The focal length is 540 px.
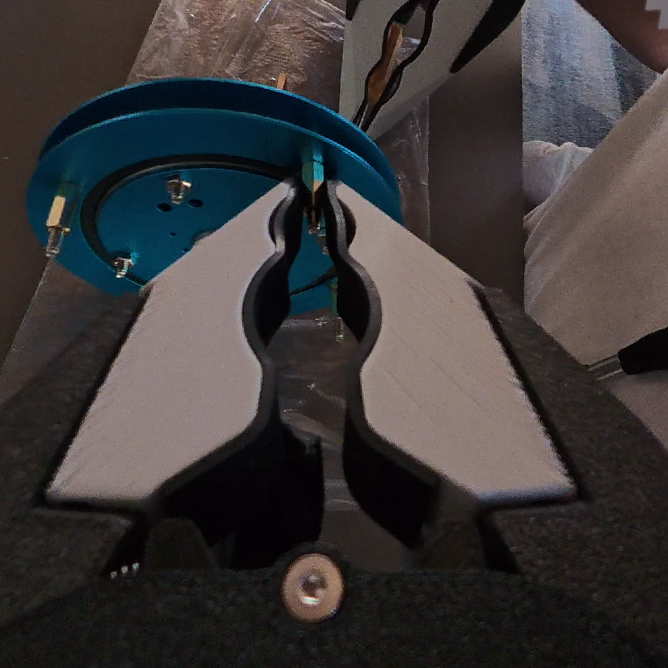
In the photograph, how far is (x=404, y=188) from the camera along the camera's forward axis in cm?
30.4

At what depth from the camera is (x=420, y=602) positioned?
0.056 m

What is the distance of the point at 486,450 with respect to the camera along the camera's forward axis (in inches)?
2.87

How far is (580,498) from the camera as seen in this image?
0.226 feet

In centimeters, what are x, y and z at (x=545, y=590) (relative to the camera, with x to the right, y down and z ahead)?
(2.0, 2.3, 5.7)

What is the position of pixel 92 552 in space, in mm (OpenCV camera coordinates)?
(-26, 22, 63)

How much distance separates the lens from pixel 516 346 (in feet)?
0.284

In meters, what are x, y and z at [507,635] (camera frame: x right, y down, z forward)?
(0.015, 0.026, 0.055)

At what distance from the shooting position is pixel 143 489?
0.068 metres

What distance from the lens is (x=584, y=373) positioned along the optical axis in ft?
0.271

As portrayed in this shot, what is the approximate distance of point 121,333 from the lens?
0.086m

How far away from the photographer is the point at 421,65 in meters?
0.265
